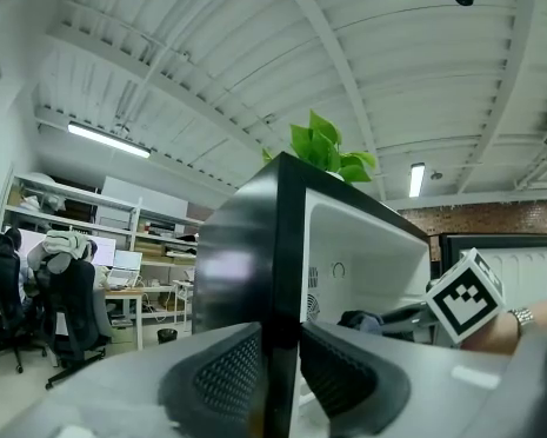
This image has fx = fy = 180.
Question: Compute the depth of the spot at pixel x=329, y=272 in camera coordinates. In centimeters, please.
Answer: Around 41.8 centimeters

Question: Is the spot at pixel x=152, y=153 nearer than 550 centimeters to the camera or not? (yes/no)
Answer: Yes

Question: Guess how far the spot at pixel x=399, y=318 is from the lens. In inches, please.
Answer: Around 8.4 inches

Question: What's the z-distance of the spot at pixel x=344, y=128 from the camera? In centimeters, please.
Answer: Around 215.9 centimeters

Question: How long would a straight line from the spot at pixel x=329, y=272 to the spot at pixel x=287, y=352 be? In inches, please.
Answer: Around 13.5 inches

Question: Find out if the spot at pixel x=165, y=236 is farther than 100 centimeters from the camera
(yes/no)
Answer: Yes

